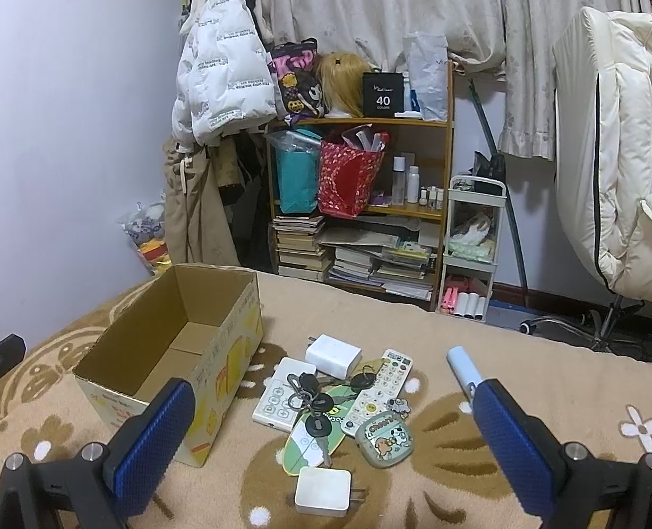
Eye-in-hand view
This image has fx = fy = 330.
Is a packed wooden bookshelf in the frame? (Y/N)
Y.
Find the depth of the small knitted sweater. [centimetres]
I can't spot any small knitted sweater.
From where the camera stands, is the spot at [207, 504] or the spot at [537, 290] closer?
The spot at [207, 504].
